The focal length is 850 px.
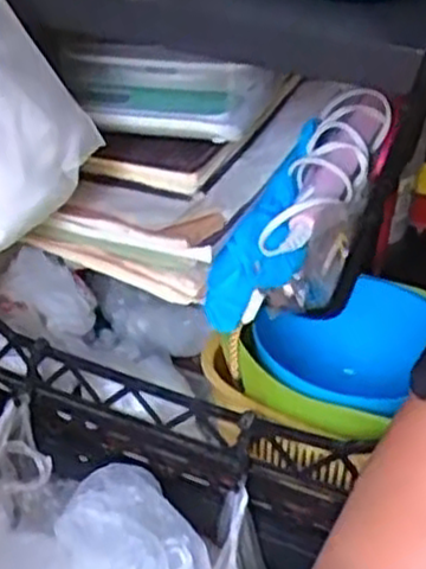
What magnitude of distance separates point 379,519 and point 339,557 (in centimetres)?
2.3

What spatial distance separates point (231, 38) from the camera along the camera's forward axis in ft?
1.431

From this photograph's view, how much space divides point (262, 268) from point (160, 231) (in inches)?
2.32

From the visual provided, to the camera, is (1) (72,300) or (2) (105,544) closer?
(2) (105,544)

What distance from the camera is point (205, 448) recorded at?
1.981 ft

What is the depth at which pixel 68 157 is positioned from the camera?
0.446 metres

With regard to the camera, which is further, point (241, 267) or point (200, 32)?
point (241, 267)

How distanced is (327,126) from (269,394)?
0.183 m

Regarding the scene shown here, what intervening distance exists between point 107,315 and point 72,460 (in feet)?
0.495

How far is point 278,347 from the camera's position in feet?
2.211

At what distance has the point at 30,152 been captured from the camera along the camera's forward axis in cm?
43.8

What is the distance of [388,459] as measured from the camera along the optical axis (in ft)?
1.234

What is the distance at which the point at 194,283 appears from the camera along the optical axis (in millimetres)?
478

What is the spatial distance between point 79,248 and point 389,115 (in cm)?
21.7

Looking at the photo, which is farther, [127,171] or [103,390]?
[103,390]

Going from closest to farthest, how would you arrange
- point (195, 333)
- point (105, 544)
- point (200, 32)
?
1. point (200, 32)
2. point (105, 544)
3. point (195, 333)

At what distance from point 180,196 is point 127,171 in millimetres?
38

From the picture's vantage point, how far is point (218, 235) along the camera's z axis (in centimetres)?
47.8

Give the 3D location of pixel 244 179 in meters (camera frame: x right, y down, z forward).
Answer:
(0.019, -0.065, 0.541)

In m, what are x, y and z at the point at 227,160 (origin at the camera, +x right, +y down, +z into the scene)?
(0.009, -0.079, 0.553)

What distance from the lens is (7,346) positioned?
25.35 inches

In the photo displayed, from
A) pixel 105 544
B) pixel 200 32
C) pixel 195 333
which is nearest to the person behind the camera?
pixel 200 32

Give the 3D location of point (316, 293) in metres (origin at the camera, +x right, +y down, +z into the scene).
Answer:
(0.059, 0.005, 0.499)
